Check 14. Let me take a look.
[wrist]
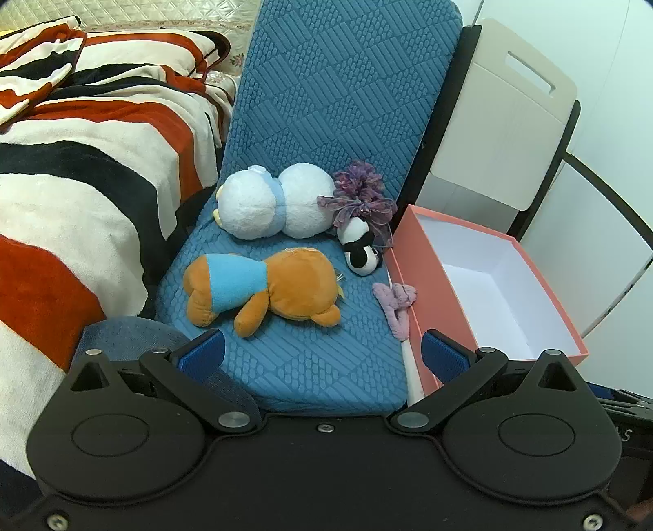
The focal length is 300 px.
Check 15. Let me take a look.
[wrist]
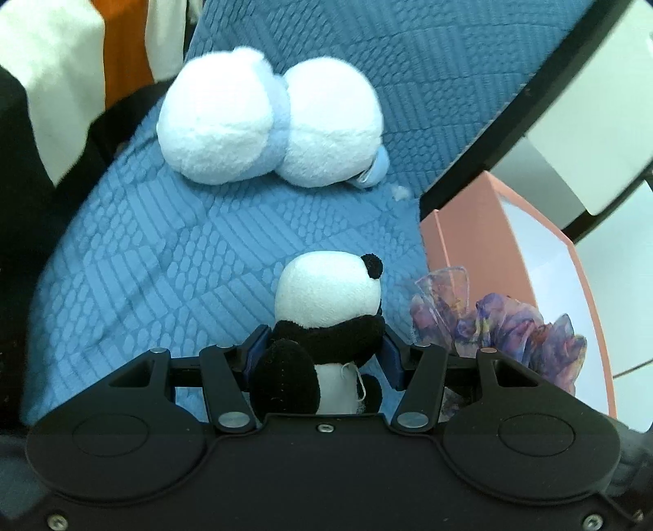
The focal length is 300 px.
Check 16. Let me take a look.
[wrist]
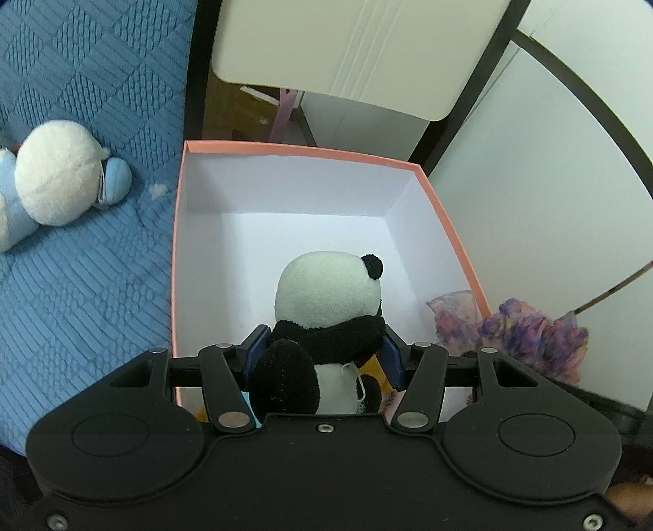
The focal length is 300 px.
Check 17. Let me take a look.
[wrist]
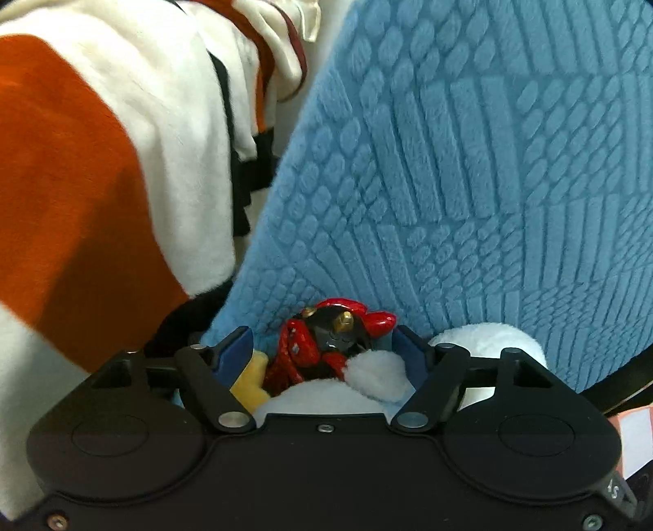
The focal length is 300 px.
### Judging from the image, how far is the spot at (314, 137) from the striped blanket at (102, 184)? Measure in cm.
8.9

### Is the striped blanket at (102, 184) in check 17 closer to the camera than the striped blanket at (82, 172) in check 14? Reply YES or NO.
YES

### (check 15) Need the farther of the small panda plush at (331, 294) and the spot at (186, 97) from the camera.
spot at (186, 97)

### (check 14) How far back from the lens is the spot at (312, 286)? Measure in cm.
39.7

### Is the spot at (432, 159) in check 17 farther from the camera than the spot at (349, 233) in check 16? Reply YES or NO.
NO

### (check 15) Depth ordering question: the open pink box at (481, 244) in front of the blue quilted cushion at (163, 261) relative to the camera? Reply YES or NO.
NO

